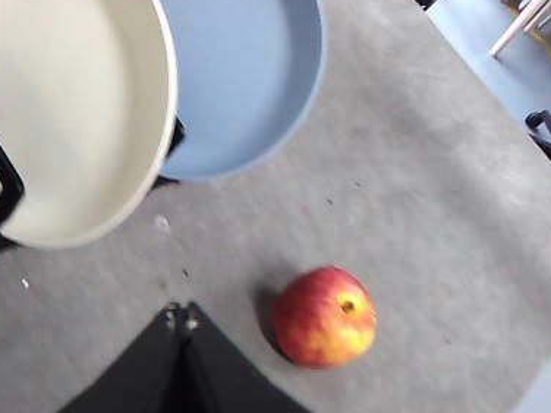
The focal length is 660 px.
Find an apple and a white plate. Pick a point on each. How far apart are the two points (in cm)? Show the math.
Apple: at (324, 314), depth ≈ 48.4 cm
White plate: at (54, 13), depth ≈ 41.0 cm
Difference across the image ≈ 27.0 cm
Depth difference = 48.4 - 41.0 = 7.4 cm
Total distance = sqrt(difference across the image^2 + depth difference^2) = sqrt(27.0^2 + 7.4^2) = 28.0 cm
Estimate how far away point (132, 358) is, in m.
0.10
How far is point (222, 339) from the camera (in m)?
0.11
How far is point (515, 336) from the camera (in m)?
0.66
